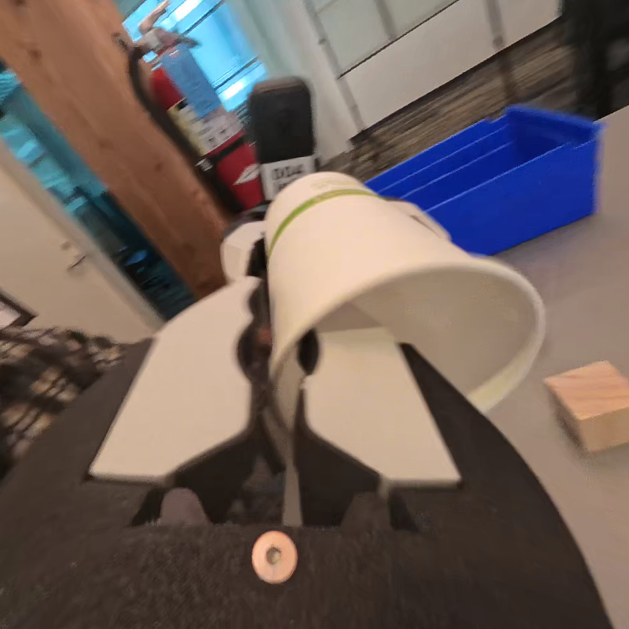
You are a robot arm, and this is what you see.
Input: Could you check if the wooden cube at pixel (597, 407) is closer to the camera than 50 cm?
A) Yes B) No
Output: A
Input: So how far away from us is the wooden post at pixel (57, 63) in this picture?
A) 88 cm B) 57 cm
Output: B
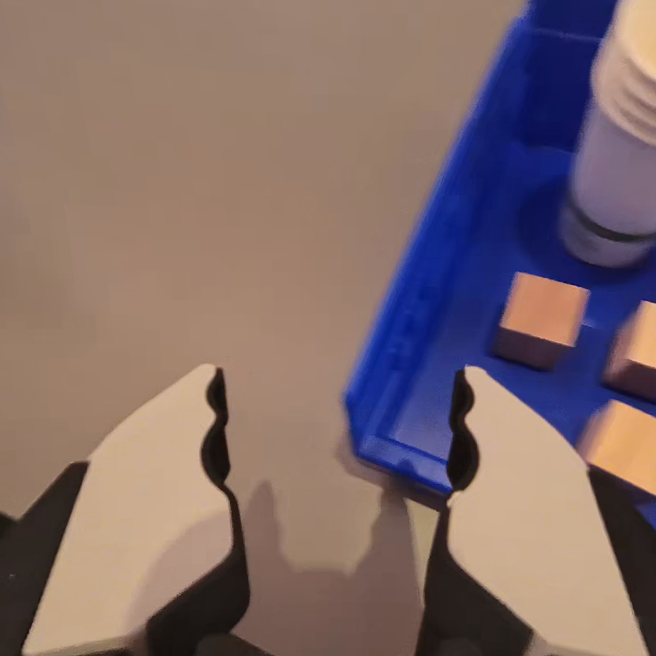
Input: Could you check if the spot at (504, 13) is closer to the camera than 30 cm?
A) Yes B) No
Output: B
Input: So how far away from us is the spot at (40, 260) in this picture?
A) 78 cm B) 40 cm
Output: B
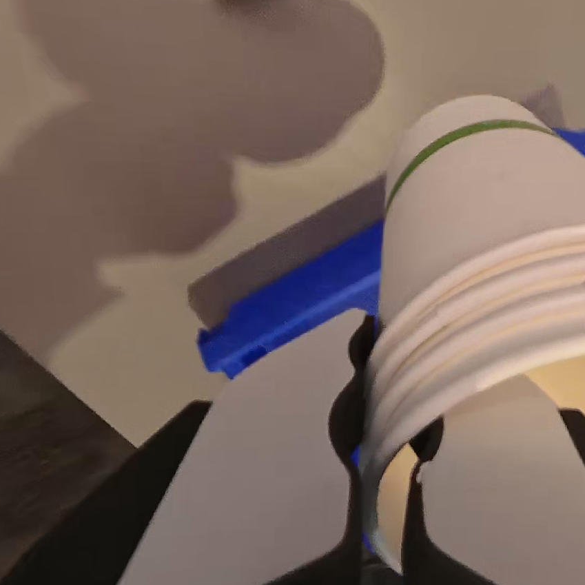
Input: Could you check if the spot at (435, 69) is closer to the camera than 20 cm?
A) Yes B) No
Output: B
Input: So how far away from us is the spot at (134, 410) in this picture?
A) 29 cm B) 75 cm C) 18 cm D) 46 cm
Output: D
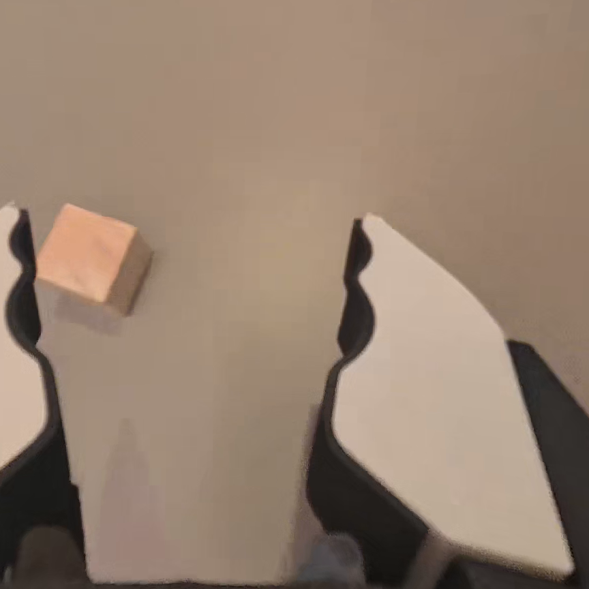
Input: Could you check if the wooden cube at pixel (91, 258) is closer to the camera than 40 cm?
A) Yes B) No
Output: A
Input: So how far away from us is the spot at (133, 362) in this picture?
A) 4 cm B) 14 cm C) 27 cm D) 7 cm
Output: C
